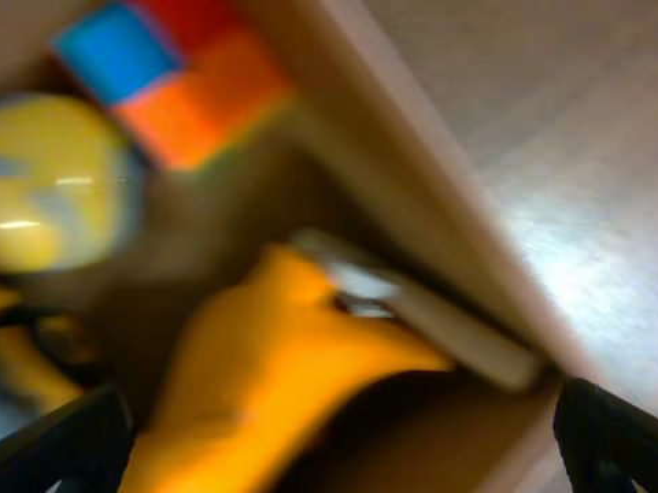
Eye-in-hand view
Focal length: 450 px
**Of the spot at pixel (x=288, y=182) and the spot at pixel (x=51, y=86), which one is farther from the camera?**
spot at pixel (x=288, y=182)

**Guess how far the glossy rounded yellow toy at (x=26, y=185) is from the lens. Answer in millimetres.**
125

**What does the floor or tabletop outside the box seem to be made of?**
It looks like smooth wood or a wood-look surface.

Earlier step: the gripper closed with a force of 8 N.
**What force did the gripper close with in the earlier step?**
8 N

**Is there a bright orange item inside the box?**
Yes, there is.

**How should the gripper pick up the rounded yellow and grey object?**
Grip it gently around its sides.

